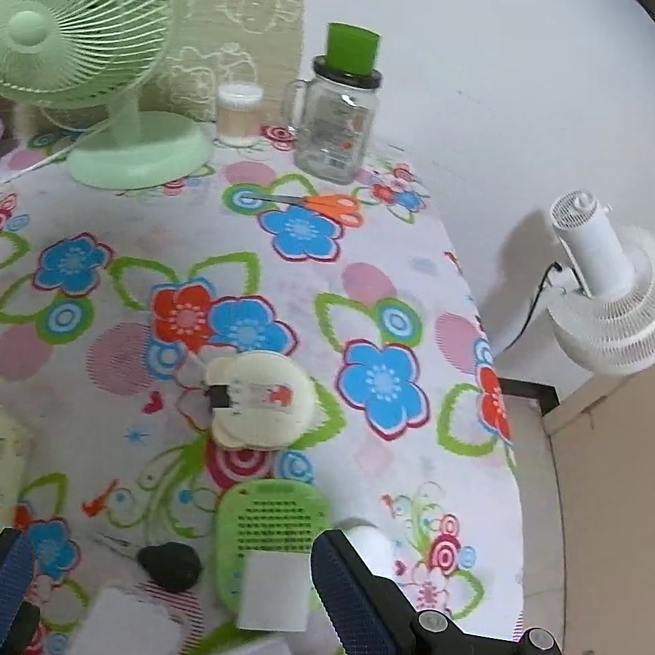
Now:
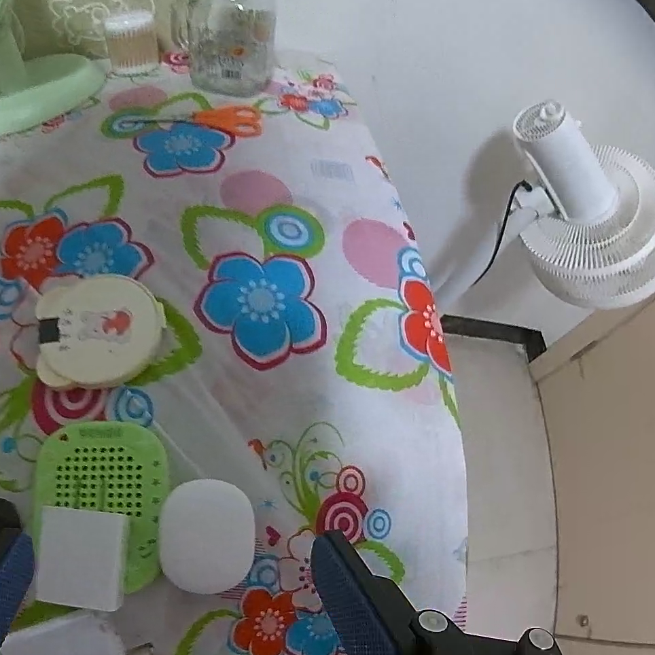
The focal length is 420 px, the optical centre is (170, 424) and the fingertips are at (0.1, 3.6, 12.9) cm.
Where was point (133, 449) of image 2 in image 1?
[303, 502]
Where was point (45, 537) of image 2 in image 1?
[248, 575]
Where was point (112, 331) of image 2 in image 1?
[277, 403]
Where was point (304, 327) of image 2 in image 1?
[415, 406]
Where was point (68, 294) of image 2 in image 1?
[233, 365]
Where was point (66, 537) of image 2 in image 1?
[265, 575]
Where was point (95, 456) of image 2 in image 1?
[271, 508]
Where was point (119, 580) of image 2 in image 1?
[308, 607]
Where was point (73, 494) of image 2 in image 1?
[254, 540]
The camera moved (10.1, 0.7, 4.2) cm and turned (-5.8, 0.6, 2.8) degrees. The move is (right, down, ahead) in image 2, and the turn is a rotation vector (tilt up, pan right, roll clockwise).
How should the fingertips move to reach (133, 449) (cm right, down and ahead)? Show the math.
Match in image 1: (303, 502)
Lens distortion: small
Without the rotation = (303, 502) rotated by (5.8, -0.6, -2.8) degrees = (299, 452)
Parallax in x = 299 - 133 = 166 px
Pixels from centre = 299 - 170 = 129 px
Depth = (focal length * move right - pixels from centre * move ahead) / parallax = (420 * 10.1 - 129 * 4.2) / 166 = (4242 - 541.8) / 166 = 3700.2 / 166 = 22.3 cm
Right of the camera = (x - centre x) * depth / focal length = (133 - 170) * 22.3 / 420 = -2.0 cm
Down from the camera = (y - centre y) * depth / focal length = (449 - 424) * 22.3 / 420 = 1.3 cm
From the fingertips = (right, down, depth) - fingertips = (-2.0, 1.3, 22.3) - (0.1, 3.6, 12.9) = (-2.1, -2.3, 9.4) cm
Would closing now pinch that exact spot? no
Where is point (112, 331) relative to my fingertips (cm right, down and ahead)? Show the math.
Match in image 1: (277, 403)
Lens distortion: small
Without the rotation = (277, 403) rotated by (5.8, -0.6, -2.8) degrees = (271, 355)
Parallax in x = 271 - 112 = 159 px
Pixels from centre = 271 - 170 = 101 px
Depth = (focal length * move right - pixels from centre * move ahead) / parallax = (420 * 10.1 - 101 * 4.2) / 159 = (4242 - 424.2) / 159 = 3817.8 / 159 = 24.0 cm
Right of the camera = (x - centre x) * depth / focal length = (112 - 170) * 24.0 / 420 = -3.3 cm
Down from the camera = (y - centre y) * depth / focal length = (331 - 424) * 24.0 / 420 = -5.3 cm
From the fingertips = (right, down, depth) - fingertips = (-3.3, -5.3, 24.0) - (0.1, 3.6, 12.9) = (-3.4, -8.9, 11.1) cm
Would closing now pinch that exact spot? no
